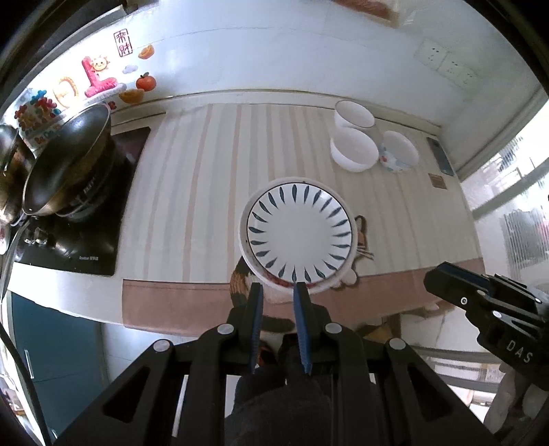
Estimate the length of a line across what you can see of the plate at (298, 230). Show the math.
Physical size ~ 19.9 cm
Edges: (240, 235), (356, 235)
Size in pixels = 356 - 240 = 116 px
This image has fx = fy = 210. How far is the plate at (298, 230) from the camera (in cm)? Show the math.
Depth = focal length * physical size / size in pixels = 210 * 19.9 / 116 = 36.0 cm
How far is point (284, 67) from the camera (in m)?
0.40
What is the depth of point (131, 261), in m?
0.34
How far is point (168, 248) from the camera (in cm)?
35.3
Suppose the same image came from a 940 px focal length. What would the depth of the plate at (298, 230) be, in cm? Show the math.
Depth = focal length * physical size / size in pixels = 940 * 19.9 / 116 = 161.3 cm
